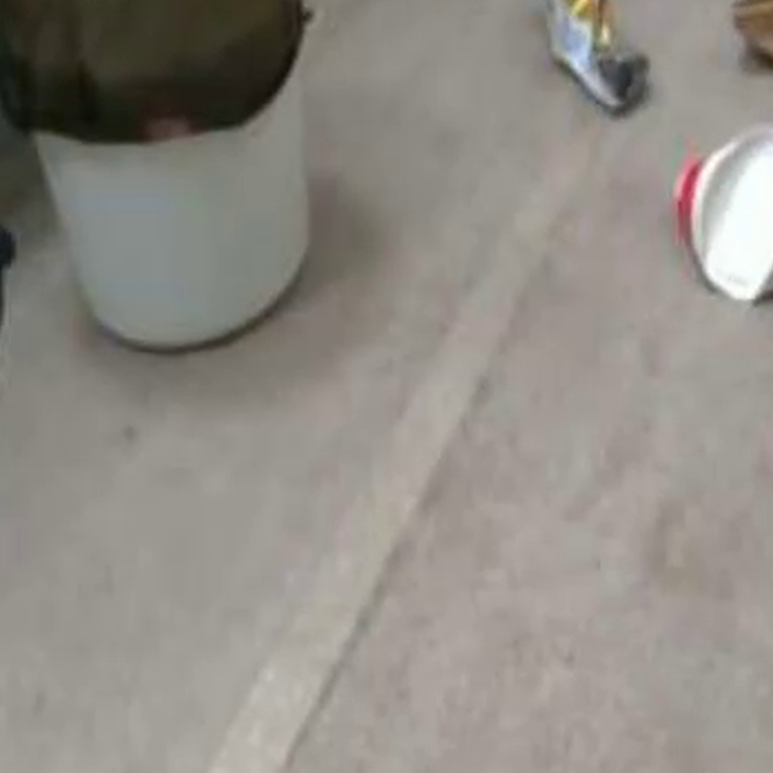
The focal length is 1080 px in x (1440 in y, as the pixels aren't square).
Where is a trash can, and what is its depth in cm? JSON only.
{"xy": [158, 196], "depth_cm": 79.4}
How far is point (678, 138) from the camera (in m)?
0.987
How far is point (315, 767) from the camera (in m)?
0.604
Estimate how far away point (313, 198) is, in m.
0.997
